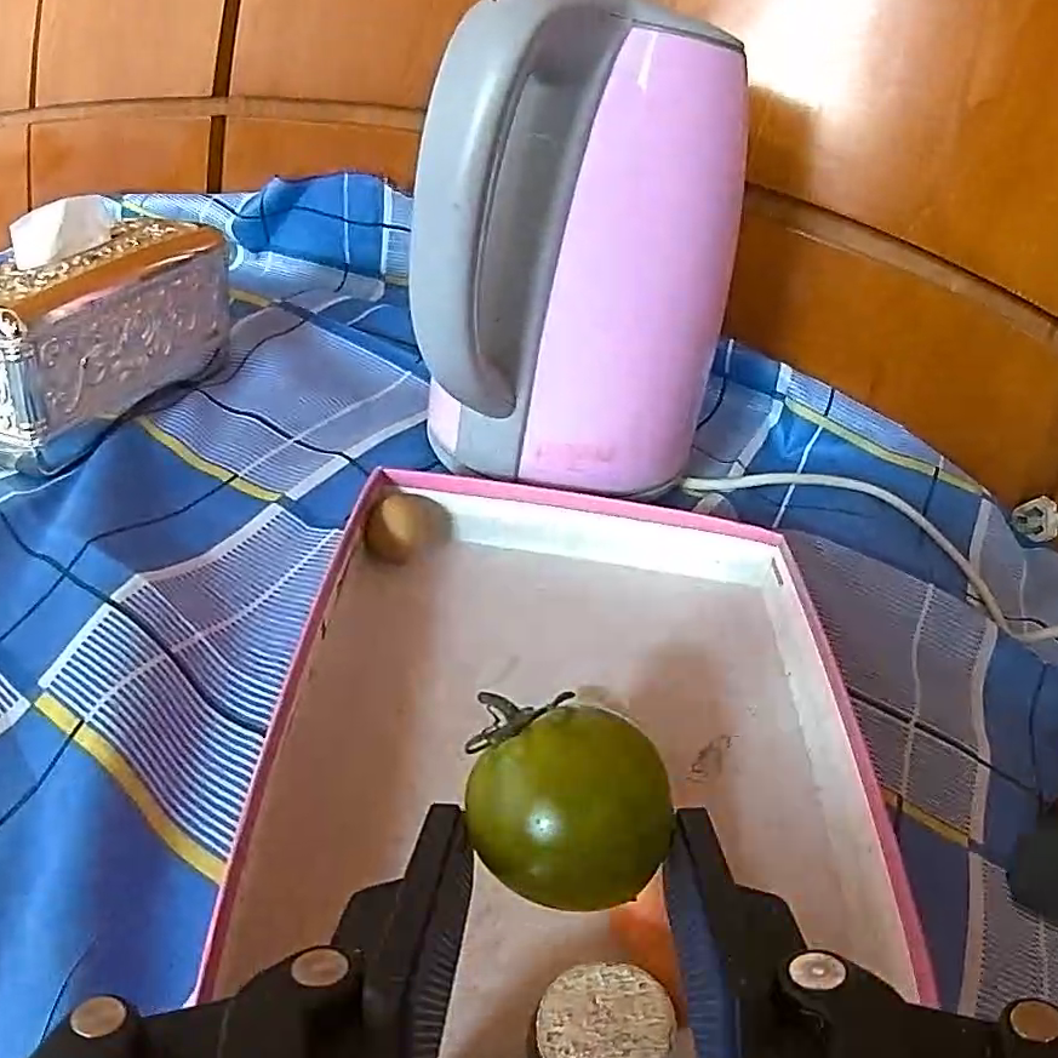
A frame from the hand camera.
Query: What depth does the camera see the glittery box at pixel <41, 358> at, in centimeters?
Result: Approx. 27.8 centimeters
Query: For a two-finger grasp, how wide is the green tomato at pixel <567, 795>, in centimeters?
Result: Approx. 3.2 centimeters
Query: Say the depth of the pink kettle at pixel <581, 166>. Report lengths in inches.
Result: Approx. 9.8 inches
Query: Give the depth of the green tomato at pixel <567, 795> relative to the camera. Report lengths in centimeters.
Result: Approx. 10.3 centimeters
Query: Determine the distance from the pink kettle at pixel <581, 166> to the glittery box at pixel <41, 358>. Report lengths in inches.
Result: Approx. 10.5 inches
